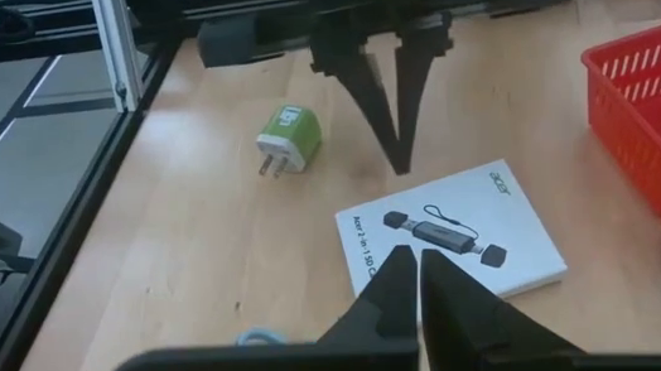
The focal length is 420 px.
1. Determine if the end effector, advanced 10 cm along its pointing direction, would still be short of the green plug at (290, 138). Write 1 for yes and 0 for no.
1
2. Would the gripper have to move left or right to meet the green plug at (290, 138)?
Left.
